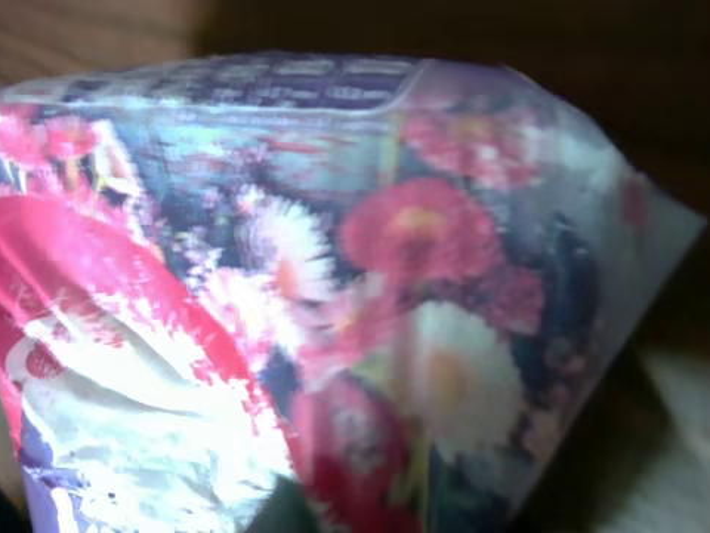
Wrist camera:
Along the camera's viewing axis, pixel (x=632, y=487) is 9.6 centimetres out.
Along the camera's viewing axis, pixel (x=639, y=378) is 8.8 centimetres out.
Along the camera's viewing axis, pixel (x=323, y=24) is 10.5 centimetres out.
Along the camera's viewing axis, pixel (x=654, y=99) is 7.4 centimetres out.
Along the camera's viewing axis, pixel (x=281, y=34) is 11.2 centimetres out.
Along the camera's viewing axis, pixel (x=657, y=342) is 8.5 centimetres out.
